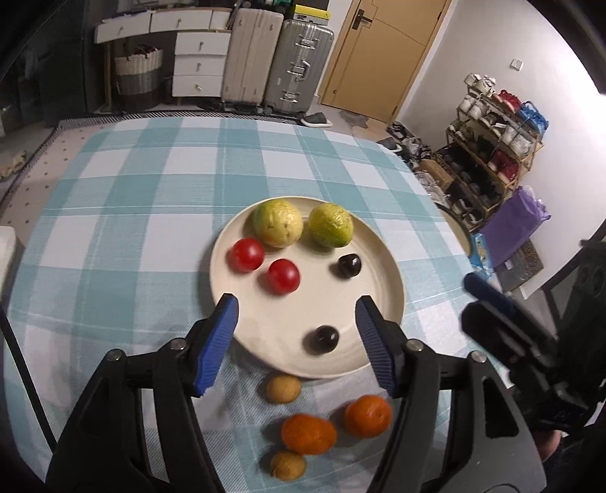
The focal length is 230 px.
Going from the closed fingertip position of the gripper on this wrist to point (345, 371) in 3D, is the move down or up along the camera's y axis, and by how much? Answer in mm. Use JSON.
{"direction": "down", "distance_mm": 81}

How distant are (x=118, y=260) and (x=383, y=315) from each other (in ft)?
0.974

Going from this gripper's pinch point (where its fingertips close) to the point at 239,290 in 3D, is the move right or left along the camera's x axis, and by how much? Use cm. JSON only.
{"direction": "left", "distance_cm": 5.6}

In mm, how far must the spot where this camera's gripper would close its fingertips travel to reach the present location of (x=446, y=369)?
89

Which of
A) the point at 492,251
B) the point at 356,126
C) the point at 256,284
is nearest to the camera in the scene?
the point at 256,284

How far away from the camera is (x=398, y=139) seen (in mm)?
2194

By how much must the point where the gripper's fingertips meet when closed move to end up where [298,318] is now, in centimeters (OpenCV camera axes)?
(0.1, 4.4, 8.6)

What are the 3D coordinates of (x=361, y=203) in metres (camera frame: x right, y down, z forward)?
(0.104, -0.055, 0.364)

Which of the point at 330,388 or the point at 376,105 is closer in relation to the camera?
the point at 330,388

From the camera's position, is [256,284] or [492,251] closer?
[256,284]

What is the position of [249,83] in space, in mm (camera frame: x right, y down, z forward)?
(-341, -1108, 1395)

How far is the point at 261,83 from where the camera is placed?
142.0cm

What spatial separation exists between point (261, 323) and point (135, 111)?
187.5 cm

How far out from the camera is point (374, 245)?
27.9cm

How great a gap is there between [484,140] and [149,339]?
2.069 metres

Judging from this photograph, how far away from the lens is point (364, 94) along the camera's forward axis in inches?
87.90

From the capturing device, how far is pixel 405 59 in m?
1.873

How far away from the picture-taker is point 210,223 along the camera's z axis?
262 mm

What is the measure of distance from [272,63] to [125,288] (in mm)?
1722

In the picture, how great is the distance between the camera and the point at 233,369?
6.82 inches

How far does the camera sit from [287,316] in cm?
21.5

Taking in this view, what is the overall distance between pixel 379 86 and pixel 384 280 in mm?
2754

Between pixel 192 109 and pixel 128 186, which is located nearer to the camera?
pixel 128 186

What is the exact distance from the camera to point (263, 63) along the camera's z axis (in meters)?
1.285

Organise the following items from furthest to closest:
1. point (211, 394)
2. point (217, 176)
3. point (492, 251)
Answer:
point (492, 251)
point (217, 176)
point (211, 394)

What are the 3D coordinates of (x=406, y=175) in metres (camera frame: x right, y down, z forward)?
(0.258, -0.145, 0.492)

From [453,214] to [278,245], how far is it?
913 millimetres
